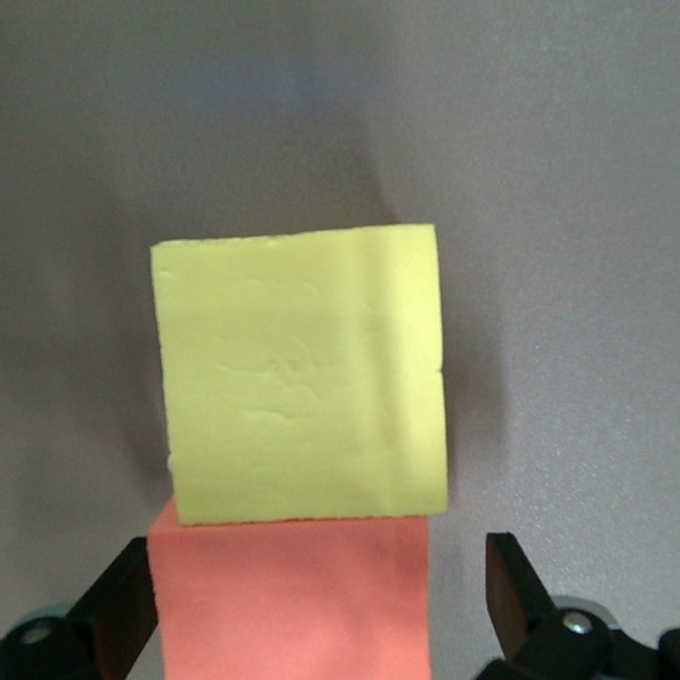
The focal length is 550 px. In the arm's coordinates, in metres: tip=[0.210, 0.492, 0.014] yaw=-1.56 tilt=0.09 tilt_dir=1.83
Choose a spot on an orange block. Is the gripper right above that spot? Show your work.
Orange block: pixel (291, 597)
Spot straight below the gripper: (325, 541)
Error right in the image ≈ -0.002 m
Error up in the image ≈ 0.006 m (measured in the arm's xy plane; from this camera angle, the point appears below the landing spot)
Image right, in the arm's axes = (cos(yaw), sin(yaw)) = (cos(-1.56), sin(-1.56)) = (0.011, -1.000)
Image up, in the arm's axes = (-sin(yaw), cos(yaw)) = (1.000, 0.011)
Move = error right × image right + error up × image up = -0.002 × (0.011, -1.000) + 0.006 × (1.000, 0.011) = (0.006, 0.002) m
Target = tip + move = (0.210, 0.492) + (0.006, 0.002) = (0.216, 0.494) m
Length of the move = √(0.006² + 0.002²) = 0.006 m
Lined up (within 0.02 m)? 0.006 < 0.02, so yes
